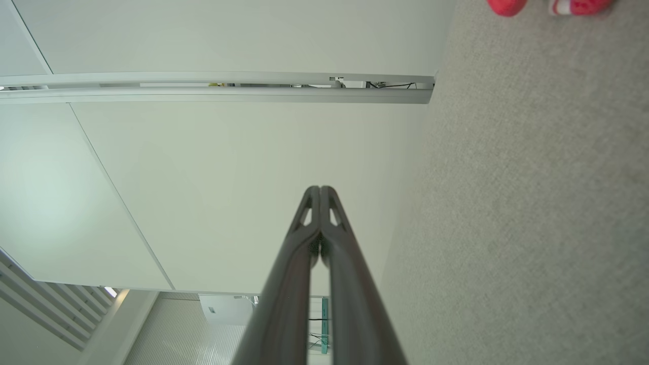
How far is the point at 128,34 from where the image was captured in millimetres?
577

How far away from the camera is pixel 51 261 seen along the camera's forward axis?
3.606ft

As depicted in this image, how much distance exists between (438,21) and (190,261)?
1256mm

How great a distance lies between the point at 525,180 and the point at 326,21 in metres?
0.54

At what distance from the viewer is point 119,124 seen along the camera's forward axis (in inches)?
28.44

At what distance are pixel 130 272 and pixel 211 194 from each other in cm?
73.5

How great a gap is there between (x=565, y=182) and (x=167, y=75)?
0.79 m

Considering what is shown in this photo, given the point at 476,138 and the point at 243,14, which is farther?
the point at 243,14

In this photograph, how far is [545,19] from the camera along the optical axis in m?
0.15

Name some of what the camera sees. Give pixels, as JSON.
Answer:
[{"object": "garment", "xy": [507, 6]}]

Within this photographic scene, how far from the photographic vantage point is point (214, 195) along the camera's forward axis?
2.860 ft

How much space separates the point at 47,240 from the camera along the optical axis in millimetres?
1026

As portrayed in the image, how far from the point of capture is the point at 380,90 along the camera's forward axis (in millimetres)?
649

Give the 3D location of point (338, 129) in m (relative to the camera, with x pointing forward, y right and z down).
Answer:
(0.709, 0.045, -0.142)

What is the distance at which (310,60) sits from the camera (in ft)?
2.00

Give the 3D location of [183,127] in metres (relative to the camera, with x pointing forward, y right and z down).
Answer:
(0.723, -0.408, -0.150)

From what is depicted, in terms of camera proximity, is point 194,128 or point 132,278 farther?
point 132,278

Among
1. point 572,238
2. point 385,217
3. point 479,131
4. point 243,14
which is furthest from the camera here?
point 385,217
